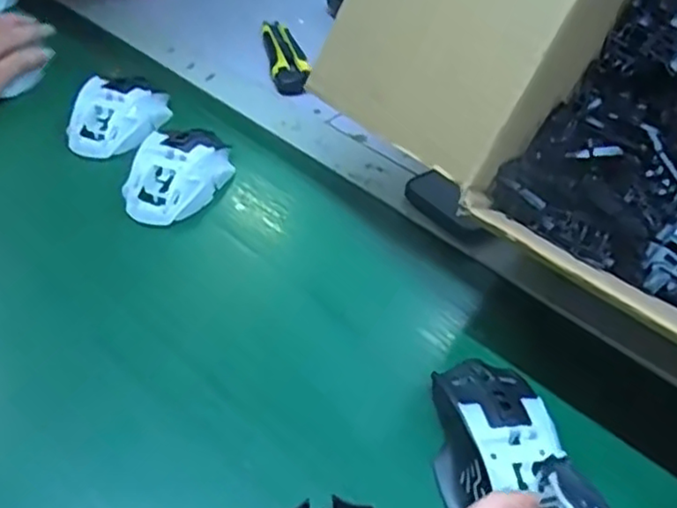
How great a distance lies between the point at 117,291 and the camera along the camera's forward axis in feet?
2.44

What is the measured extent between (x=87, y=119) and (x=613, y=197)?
16.87 inches

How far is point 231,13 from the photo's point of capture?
831 mm

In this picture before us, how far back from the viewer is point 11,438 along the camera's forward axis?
711mm

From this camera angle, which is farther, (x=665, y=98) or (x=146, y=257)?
(x=146, y=257)

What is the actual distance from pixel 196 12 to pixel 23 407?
49.1 centimetres

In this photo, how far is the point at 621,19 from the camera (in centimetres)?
42.3

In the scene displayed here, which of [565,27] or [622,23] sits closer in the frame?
[565,27]

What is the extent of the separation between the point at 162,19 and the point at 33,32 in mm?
156

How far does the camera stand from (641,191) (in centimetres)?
37.8

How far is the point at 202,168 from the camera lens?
540 mm

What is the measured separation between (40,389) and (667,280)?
610 mm

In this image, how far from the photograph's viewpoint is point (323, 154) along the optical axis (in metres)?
0.61

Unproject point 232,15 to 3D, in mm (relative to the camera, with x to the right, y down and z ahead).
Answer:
(-130, -292, 826)

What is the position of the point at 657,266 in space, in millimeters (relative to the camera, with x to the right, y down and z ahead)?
(182, 7, 385)

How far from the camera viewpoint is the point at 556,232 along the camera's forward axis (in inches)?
15.46

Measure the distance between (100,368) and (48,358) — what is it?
55 mm

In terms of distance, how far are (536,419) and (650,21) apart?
0.25 meters

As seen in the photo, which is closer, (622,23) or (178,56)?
(622,23)

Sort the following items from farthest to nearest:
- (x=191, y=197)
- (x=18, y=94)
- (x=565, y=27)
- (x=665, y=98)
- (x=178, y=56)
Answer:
(x=178, y=56) > (x=18, y=94) > (x=191, y=197) > (x=665, y=98) > (x=565, y=27)

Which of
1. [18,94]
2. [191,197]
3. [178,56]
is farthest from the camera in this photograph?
[178,56]

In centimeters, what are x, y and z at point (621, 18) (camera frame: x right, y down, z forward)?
(17.8, -14.8, 42.4)

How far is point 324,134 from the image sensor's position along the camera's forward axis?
642mm
